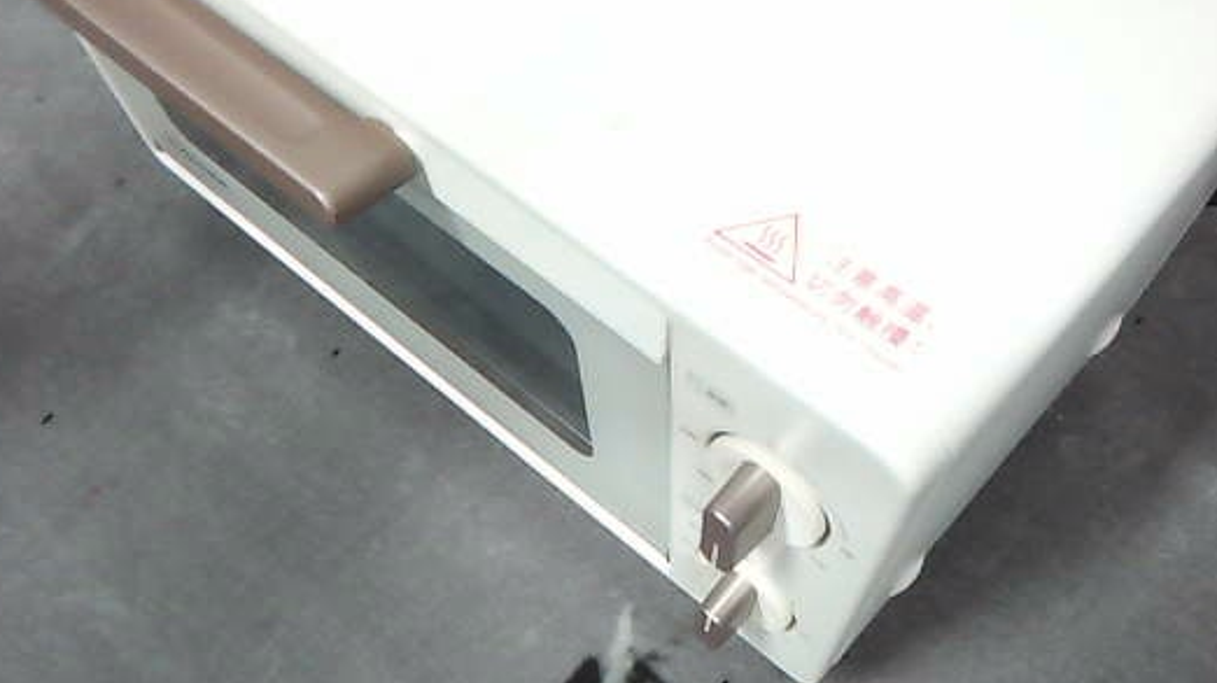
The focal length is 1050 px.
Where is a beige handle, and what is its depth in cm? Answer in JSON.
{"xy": [336, 159], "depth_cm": 24.7}
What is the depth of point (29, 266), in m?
0.47
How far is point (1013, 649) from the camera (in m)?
0.39
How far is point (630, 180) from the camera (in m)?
0.23
